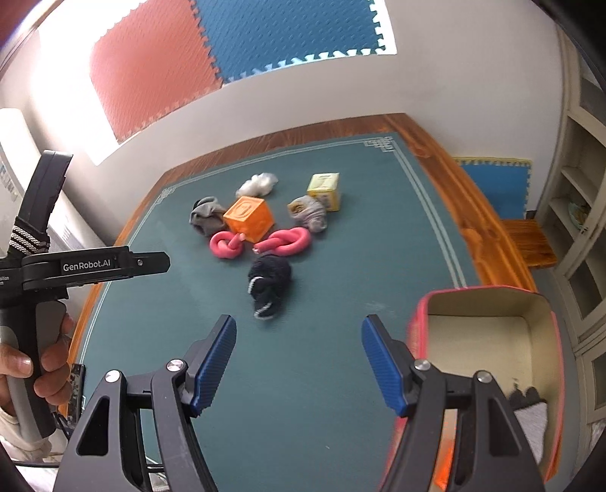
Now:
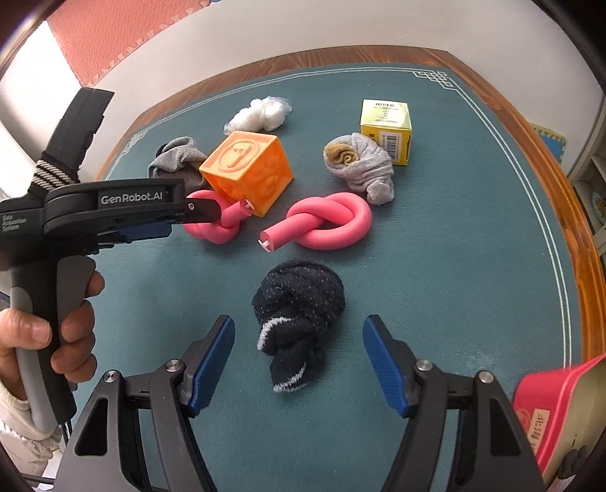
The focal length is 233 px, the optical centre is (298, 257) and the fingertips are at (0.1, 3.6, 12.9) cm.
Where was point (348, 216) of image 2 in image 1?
[297, 238]
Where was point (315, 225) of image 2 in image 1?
[280, 243]
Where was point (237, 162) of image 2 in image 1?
[243, 213]
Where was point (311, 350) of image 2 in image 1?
[273, 292]
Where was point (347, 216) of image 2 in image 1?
[296, 238]
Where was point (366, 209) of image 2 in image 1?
[306, 234]
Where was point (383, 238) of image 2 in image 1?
[318, 248]
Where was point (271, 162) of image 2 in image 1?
[261, 213]
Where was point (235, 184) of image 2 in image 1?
[242, 224]
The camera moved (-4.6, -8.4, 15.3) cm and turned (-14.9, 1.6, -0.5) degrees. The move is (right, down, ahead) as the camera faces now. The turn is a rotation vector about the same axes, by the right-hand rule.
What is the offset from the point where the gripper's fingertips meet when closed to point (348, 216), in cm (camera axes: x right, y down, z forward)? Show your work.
Match in image 1: (297, 238)
Lens distortion: small
With the camera's turn undone = (297, 238) rotated by (14.9, -1.6, 0.5) degrees = (291, 174)
Parallax in x = 291 - 348 = -57 px
Pixels from centre = 291 - 298 = -7 px
Depth = (focal length * move right - pixels from centre * move ahead) / parallax = (233 * (-4.6) - (-7) * 15.3) / (-57) = (-1071.8 - (-107.1)) / (-57) = -964.7 / (-57) = 16.9 cm
Right of the camera: about 3.8 cm
Down from the camera: about -3.1 cm
From the fingertips = (right, down, depth) - fingertips = (3.8, -3.1, 16.9) - (0.1, 3.6, 12.9) = (3.7, -6.7, 4.0) cm
Between the fingers? no
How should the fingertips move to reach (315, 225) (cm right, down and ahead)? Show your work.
Match in image 1: (280, 243)
Lens distortion: small
With the camera's turn undone = (280, 243) rotated by (14.9, -1.6, 0.5) degrees = (273, 179)
Parallax in y = 179 - 225 = -46 px
Pixels from centre = 179 - 257 = -78 px
Depth = (focal length * move down - pixels from centre * move ahead) / parallax = (233 * (-8.4) - (-78) * 15.3) / (-46) = (-1957.2 - (-1193.4)) / (-46) = -763.8 / (-46) = 16.6 cm
Right of the camera = (x - centre x) * depth / focal length = (315 - 298) * 16.6 / 233 = 1.2 cm
Down from the camera = (y - centre y) * depth / focal length = (225 - 257) * 16.6 / 233 = -2.3 cm
From the fingertips = (right, down, depth) - fingertips = (1.2, -2.3, 16.6) - (0.1, 3.6, 12.9) = (1.1, -5.9, 3.7) cm
Between the fingers? no
